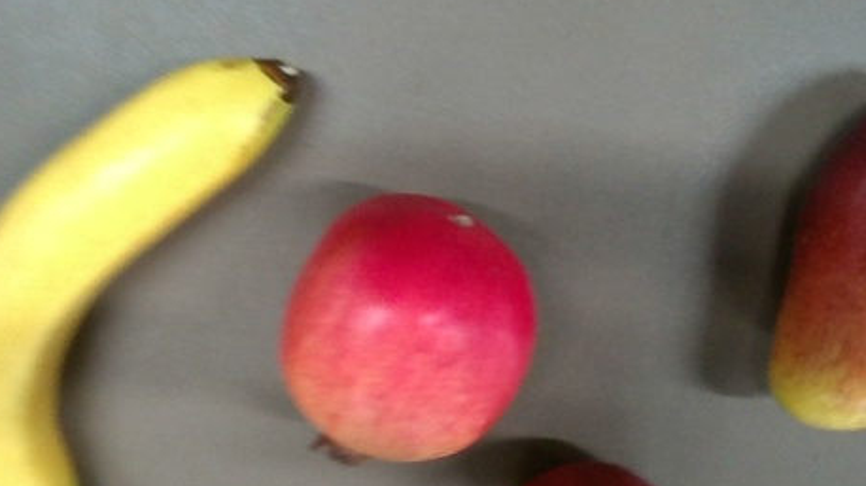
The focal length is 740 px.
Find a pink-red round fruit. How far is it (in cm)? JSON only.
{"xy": [411, 309], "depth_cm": 18.9}
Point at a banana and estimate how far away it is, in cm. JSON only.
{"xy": [8, 309], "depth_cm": 21.3}
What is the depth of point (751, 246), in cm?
26.7
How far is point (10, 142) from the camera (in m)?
0.238
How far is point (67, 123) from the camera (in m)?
0.237
